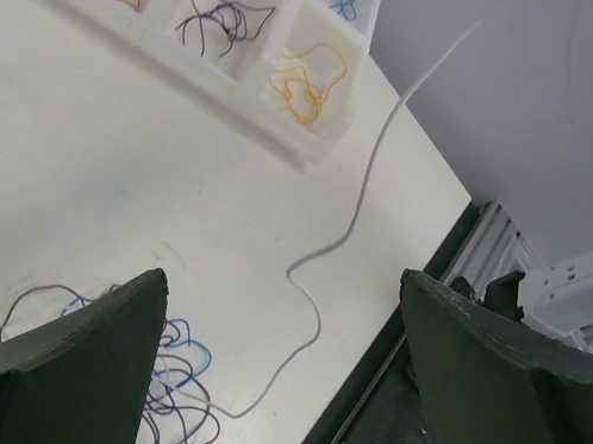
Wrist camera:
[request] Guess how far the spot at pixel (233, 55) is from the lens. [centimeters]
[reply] Close to 57.7 cm.
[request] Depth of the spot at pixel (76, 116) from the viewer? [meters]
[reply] 0.441 m or so.
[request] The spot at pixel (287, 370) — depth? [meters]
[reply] Close to 0.476 m.
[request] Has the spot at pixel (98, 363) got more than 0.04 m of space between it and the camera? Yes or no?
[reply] Yes.
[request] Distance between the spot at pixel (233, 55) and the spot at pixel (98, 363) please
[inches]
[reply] The distance is about 21.2 in.
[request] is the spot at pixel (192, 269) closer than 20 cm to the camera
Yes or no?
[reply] No.
